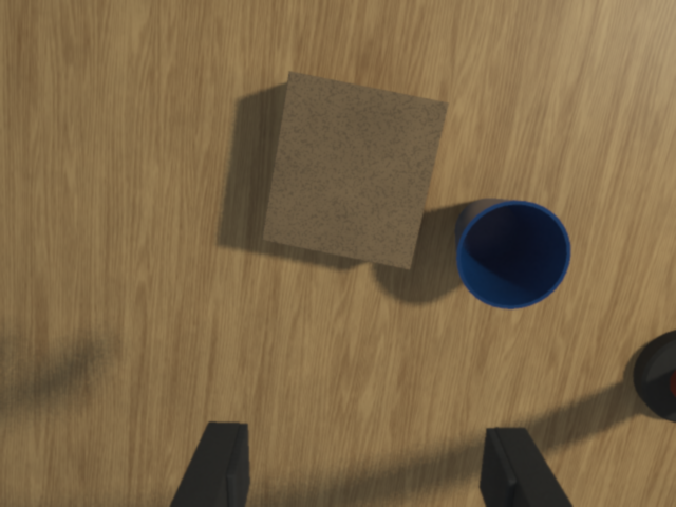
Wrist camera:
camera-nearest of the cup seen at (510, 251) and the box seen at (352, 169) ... the box
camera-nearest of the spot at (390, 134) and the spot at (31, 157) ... the spot at (390, 134)
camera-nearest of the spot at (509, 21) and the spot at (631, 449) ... the spot at (509, 21)
